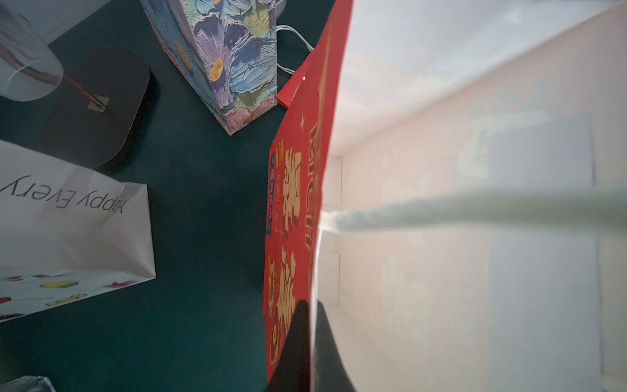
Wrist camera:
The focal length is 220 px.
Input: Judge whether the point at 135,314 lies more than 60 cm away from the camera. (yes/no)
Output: no
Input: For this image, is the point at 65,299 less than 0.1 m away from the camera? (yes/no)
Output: no
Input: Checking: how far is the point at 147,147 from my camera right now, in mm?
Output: 369
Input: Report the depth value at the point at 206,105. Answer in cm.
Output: 39.5
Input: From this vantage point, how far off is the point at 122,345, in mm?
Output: 300
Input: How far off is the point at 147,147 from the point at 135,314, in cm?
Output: 24.1
